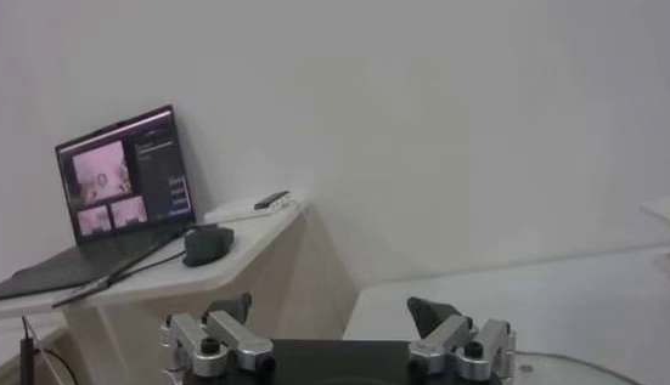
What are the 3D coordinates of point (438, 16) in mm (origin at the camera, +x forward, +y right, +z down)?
(649, 163, -279)

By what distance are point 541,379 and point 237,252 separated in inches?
15.85

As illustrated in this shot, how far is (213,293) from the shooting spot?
2.997ft

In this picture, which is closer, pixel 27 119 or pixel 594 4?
pixel 594 4

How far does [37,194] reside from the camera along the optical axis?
0.968m

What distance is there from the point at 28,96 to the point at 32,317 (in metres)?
0.681

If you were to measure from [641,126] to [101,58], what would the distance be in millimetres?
992

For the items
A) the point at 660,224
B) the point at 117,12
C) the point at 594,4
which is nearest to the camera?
the point at 594,4

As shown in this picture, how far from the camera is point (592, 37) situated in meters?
0.605

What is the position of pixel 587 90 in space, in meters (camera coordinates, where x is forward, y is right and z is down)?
(0.623, 0.382, -0.154)

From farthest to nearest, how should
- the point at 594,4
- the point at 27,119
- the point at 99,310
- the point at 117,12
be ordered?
the point at 99,310, the point at 27,119, the point at 117,12, the point at 594,4

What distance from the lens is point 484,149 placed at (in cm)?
68.2

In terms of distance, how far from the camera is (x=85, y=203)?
89.0 cm

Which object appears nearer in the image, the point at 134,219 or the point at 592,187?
the point at 592,187

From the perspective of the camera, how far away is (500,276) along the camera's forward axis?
27.05 inches

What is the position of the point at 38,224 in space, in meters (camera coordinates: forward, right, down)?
(0.992, -0.771, 0.082)

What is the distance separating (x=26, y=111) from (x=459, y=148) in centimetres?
97.1

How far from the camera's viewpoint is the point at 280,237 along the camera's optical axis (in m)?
0.829

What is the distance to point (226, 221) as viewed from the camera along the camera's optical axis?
72.7cm

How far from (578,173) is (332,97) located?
42.3cm

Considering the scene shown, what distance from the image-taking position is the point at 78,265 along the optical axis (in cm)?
69.4

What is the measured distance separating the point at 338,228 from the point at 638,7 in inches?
22.41
